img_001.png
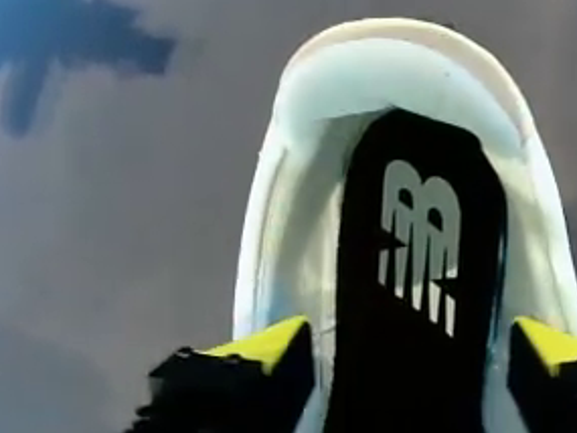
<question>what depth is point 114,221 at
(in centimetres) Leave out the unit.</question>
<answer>23.8</answer>
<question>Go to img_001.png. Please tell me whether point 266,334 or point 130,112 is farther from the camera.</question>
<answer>point 130,112</answer>
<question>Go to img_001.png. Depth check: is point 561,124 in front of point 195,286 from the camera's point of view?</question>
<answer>yes</answer>
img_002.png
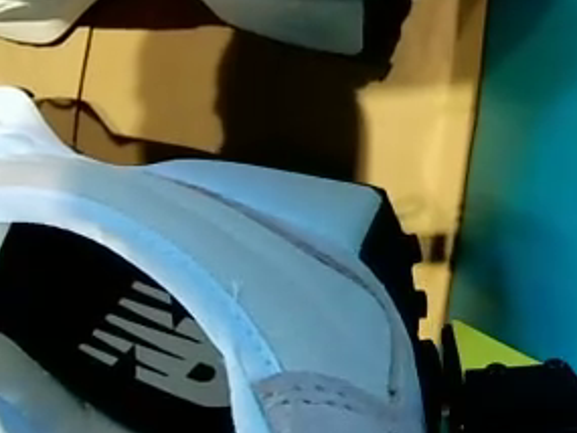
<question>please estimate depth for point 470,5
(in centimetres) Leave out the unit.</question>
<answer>18.1</answer>
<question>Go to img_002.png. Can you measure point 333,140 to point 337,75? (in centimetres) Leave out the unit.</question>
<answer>3.1</answer>
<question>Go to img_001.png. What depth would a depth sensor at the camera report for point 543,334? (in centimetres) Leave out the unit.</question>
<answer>8.5</answer>
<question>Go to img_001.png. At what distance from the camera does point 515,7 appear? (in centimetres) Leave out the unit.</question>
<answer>16.4</answer>
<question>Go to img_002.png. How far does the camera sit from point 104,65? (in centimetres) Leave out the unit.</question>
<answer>20.6</answer>
